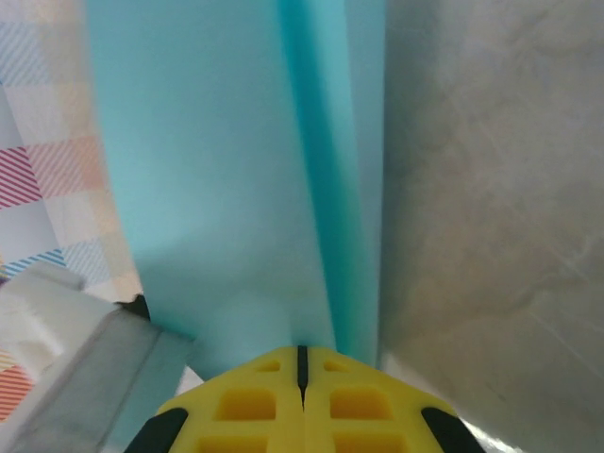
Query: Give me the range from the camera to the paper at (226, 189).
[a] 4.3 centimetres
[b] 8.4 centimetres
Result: [b] 8.4 centimetres
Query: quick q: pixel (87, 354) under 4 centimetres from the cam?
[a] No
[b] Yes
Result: [a] No
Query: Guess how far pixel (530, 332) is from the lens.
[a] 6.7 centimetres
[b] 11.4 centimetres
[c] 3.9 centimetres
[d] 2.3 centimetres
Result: [a] 6.7 centimetres
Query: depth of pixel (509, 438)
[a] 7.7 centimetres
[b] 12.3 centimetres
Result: [a] 7.7 centimetres
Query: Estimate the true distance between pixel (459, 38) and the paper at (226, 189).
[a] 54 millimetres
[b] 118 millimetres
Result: [a] 54 millimetres
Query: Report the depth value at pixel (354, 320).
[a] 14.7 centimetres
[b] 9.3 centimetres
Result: [b] 9.3 centimetres
